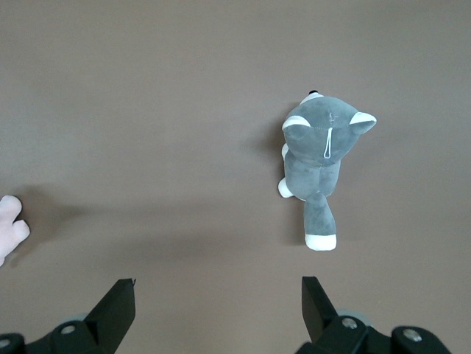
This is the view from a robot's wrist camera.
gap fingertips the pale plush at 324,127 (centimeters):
32
